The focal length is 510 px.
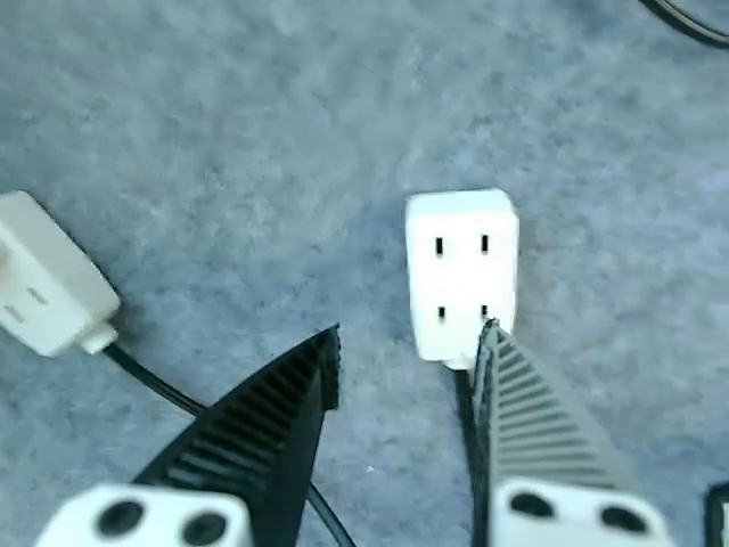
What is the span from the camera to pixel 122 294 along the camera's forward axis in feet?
0.630

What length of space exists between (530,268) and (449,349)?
3.8cm

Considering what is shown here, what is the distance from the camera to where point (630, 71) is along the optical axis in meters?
0.147

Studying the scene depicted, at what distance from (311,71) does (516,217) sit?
7.6cm

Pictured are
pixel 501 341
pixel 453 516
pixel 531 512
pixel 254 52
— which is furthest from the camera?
pixel 453 516

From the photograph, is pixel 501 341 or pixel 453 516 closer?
pixel 501 341

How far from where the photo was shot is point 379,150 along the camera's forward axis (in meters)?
0.163

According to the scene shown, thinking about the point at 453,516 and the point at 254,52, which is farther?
the point at 453,516

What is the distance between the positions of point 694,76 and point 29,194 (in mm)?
216

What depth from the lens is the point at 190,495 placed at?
78mm

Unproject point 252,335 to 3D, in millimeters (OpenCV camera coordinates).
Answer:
(-42, 22, 193)

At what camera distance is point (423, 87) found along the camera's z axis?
0.155m

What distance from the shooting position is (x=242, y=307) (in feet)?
0.620

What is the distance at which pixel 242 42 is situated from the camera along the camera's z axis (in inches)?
6.14

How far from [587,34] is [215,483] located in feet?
0.480

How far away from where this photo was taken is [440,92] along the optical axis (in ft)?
0.508

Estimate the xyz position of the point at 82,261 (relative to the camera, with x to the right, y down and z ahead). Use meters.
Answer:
(-0.101, -0.005, 0.185)
